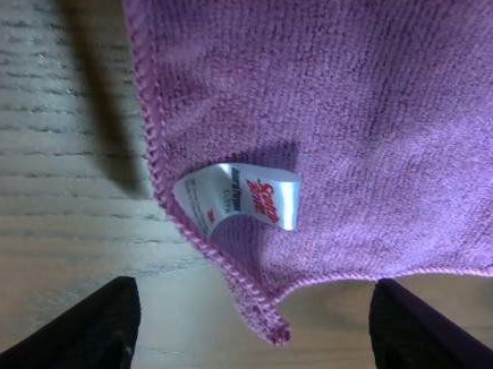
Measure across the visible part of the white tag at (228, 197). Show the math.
True size ≈ 3.3 cm
Edge pixels: (179, 201), (298, 193)
Size in pixels = √((298 - 179)² + (201 - 193)²) = 119 px
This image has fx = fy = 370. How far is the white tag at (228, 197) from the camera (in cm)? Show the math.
Depth = focal length · true size / size in pixels = 370 · 3.3 / 119 = 10.3 cm
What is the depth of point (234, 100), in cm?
9.0
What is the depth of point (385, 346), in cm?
8.4
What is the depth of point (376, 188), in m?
0.12
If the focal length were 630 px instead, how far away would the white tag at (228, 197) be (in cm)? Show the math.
Depth = focal length · true size / size in pixels = 630 · 3.3 / 119 = 17.5 cm
